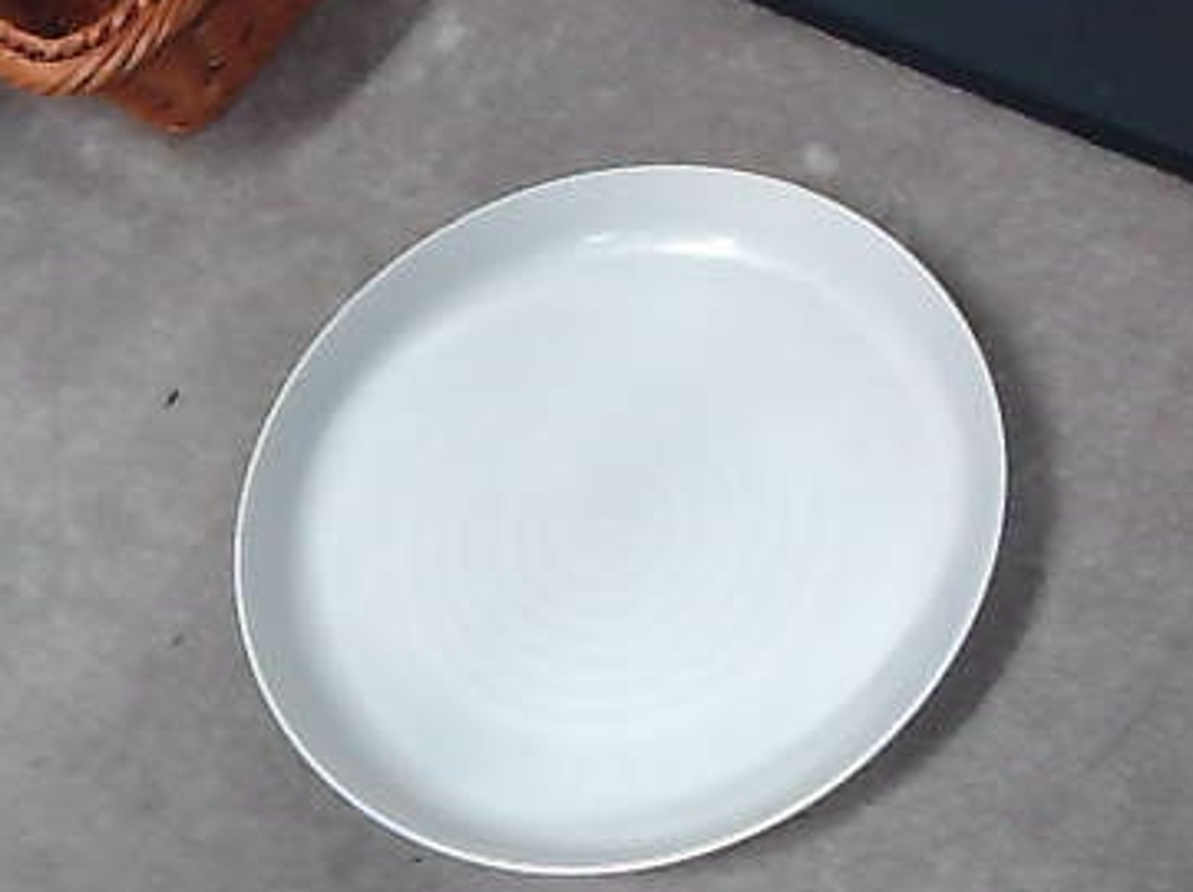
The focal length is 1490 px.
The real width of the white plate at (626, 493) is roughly eighteen centimetres.
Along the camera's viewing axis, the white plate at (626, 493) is thirty-seven centimetres out.
